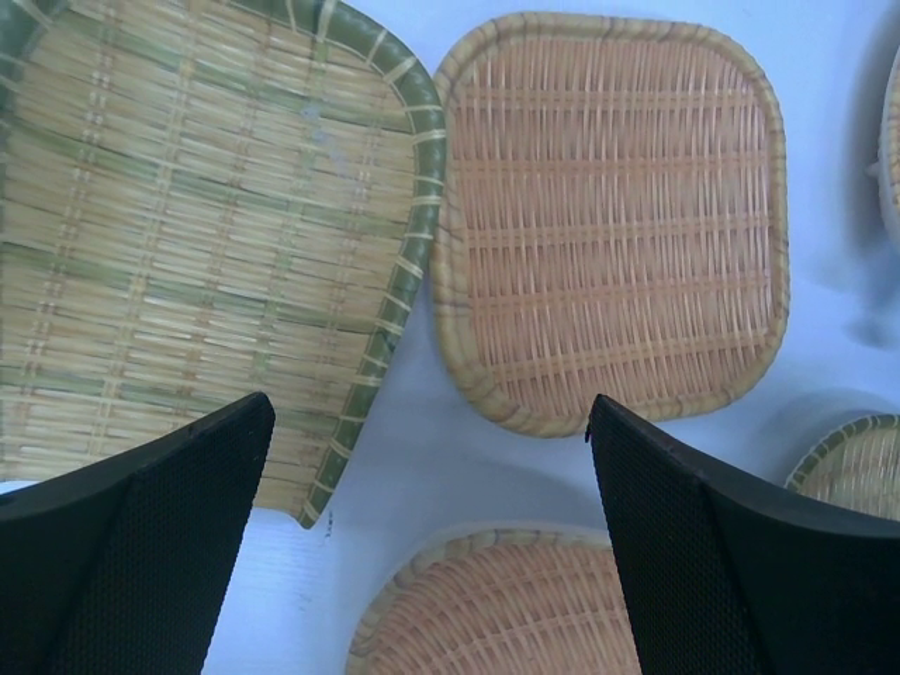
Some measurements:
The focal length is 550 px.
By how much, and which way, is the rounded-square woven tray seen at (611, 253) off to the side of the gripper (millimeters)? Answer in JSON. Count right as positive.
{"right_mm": 86}
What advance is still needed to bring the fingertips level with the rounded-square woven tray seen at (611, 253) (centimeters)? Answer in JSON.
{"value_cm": 13.0}
